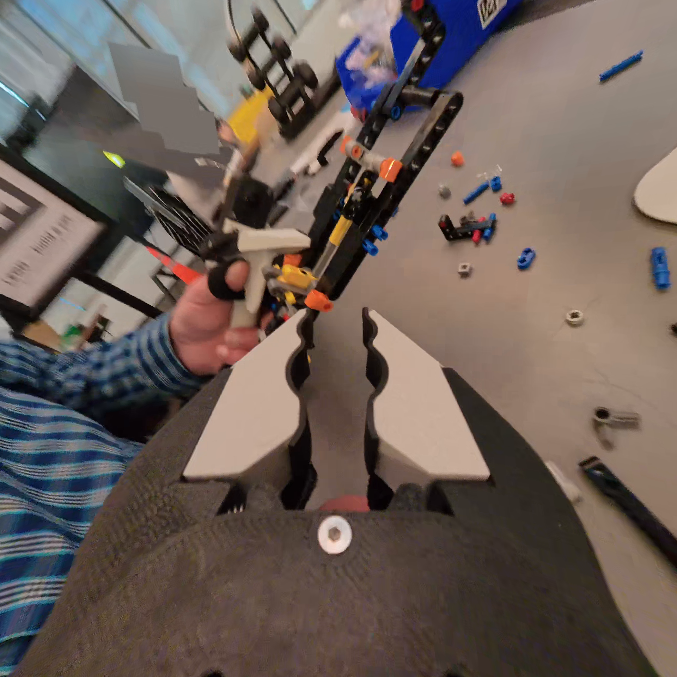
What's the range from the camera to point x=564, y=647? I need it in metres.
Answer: Point x=564, y=647 sits about 0.038m away.
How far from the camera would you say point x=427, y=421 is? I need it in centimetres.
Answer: Point x=427, y=421 sits about 7.5cm away.
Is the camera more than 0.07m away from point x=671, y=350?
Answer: yes
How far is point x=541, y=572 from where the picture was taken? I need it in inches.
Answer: Depth: 1.8in.
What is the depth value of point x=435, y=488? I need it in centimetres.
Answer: Depth: 6.2cm.
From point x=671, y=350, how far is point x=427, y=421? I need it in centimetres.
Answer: Looks like 14.0cm.
